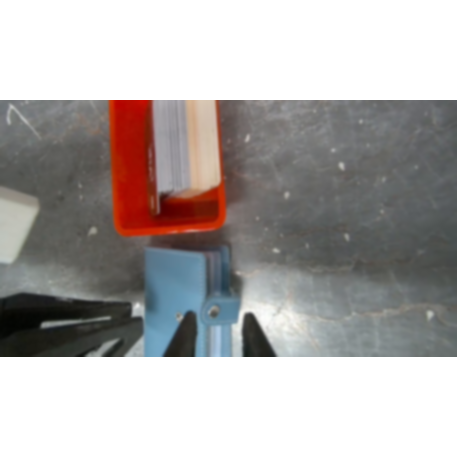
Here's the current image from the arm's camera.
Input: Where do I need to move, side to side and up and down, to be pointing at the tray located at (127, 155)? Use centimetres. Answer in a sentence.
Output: Relative to where the gripper currently aims, the tray located at (127, 155) lies 8.2 cm left and 4.8 cm up.
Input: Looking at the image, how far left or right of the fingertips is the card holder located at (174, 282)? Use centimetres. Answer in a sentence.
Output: The TCP must translate sideways to align with the card holder located at (174, 282), by 3.7 cm left.
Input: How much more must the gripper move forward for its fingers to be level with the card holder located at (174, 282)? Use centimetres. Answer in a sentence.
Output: Projected onto the approach axis, the distance from the fingertips to the card holder located at (174, 282) comes to 6.3 cm.
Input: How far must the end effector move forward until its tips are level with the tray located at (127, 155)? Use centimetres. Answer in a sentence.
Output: The approach-axis offset between the TCP and the tray located at (127, 155) is 12.1 cm.
